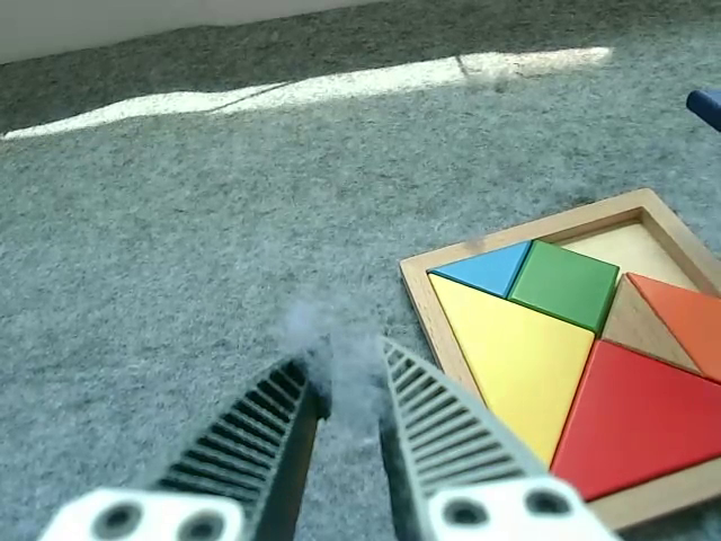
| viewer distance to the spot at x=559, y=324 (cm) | 19.1 |
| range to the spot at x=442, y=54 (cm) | 33.4 |
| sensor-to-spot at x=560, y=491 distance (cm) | 7.7 |
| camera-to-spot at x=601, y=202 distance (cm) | 22.8 |
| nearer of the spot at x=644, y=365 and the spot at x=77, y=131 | spot at x=644, y=365 |
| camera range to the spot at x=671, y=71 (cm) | 29.3 |
